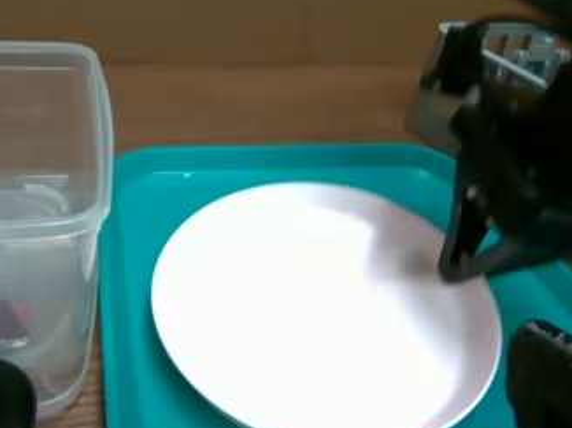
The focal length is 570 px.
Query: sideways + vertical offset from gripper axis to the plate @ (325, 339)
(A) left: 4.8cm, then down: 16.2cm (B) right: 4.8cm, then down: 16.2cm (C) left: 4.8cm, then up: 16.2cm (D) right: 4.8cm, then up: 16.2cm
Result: B
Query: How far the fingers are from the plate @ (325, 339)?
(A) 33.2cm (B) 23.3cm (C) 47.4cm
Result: B
